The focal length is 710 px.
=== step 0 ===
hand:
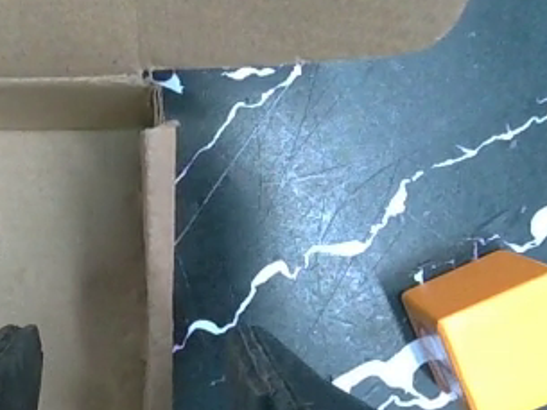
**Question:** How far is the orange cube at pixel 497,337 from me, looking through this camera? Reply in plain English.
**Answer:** Depth: 6.3 inches.

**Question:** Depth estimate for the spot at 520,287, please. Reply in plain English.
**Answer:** That's 6.3 inches.

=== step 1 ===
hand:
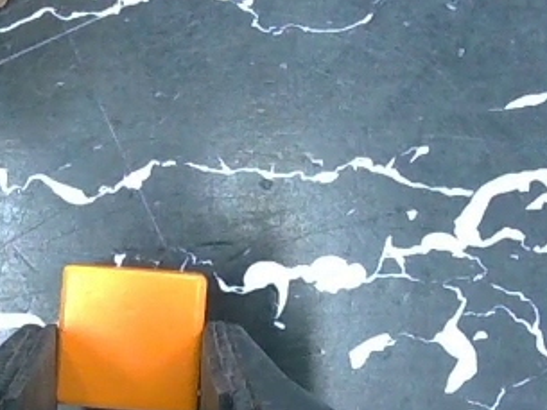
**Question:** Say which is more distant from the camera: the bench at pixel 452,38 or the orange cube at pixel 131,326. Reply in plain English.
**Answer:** The bench lies farther out.

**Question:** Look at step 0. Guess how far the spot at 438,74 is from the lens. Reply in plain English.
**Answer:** Close to 7.2 inches.

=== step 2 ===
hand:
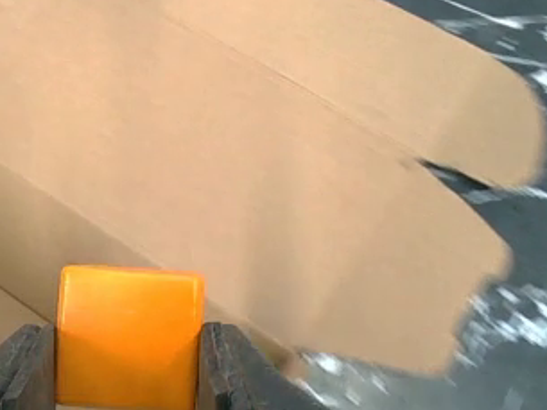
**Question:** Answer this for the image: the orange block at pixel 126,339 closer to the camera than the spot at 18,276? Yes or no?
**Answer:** Yes

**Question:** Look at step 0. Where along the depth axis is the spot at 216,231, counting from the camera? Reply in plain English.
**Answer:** 7.1 inches, roughly.

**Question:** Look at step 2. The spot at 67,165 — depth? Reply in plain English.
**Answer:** That's 11.5 inches.

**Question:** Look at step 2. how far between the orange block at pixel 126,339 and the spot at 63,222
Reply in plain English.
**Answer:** Best guess: 6.5 inches.

